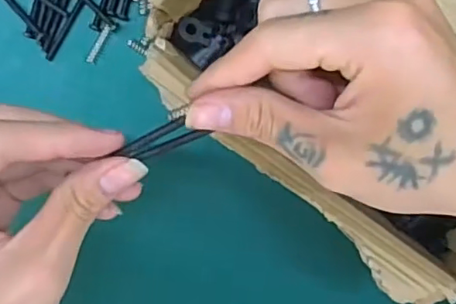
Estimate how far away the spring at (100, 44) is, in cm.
31.7
